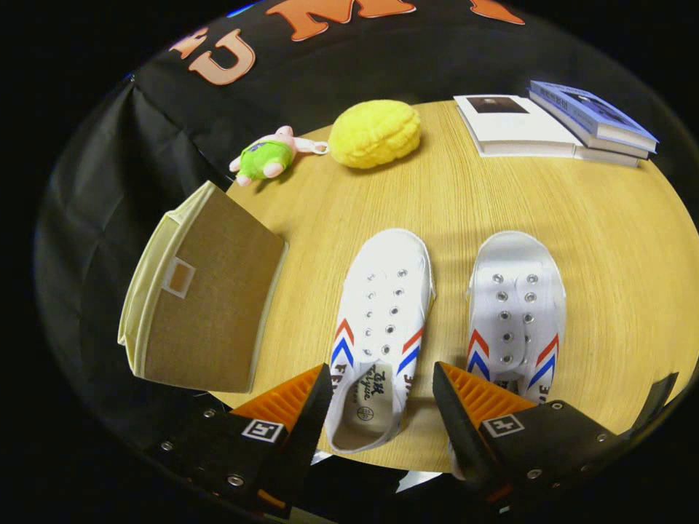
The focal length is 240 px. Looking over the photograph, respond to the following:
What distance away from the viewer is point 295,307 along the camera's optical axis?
306 millimetres

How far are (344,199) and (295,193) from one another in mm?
148

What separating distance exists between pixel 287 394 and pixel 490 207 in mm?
293

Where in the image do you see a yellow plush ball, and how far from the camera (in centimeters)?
(375, 134), 30.1 centimeters

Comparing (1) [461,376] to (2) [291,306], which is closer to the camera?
(1) [461,376]

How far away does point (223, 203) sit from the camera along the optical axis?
261mm

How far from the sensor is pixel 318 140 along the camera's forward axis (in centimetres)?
61.6

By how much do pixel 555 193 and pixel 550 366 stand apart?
25.0 cm

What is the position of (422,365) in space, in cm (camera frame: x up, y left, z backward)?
(-11.1, -6.6, -19.5)

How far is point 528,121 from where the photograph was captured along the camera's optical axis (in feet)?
0.847

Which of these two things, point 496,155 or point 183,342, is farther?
point 496,155

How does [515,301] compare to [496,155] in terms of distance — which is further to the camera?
[496,155]

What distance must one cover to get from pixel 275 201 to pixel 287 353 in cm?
37.0

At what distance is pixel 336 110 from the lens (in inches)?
26.23

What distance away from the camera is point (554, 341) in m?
0.115

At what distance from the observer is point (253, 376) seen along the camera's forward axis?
10.88 inches

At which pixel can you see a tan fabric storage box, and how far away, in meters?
[206,291], 0.234 meters

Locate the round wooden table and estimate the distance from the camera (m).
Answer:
(563, 218), 0.193 m

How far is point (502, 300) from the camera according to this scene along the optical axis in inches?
6.10

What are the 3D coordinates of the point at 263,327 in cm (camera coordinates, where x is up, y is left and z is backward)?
(-10.2, 12.3, -30.9)
